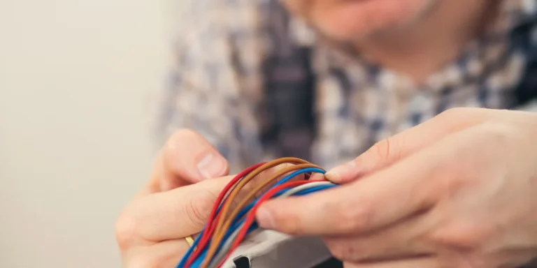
In camera coordinates, pixel (73, 100) has a depth of 0.685 m.
The distance between the lens and the dark strap @ (287, 93) is 0.517 m.
The estimated distance from pixel (73, 100) to the dark strap @ (287, 93) is 0.275 m.
The camera depth at pixel (533, 5) is 0.447 m.
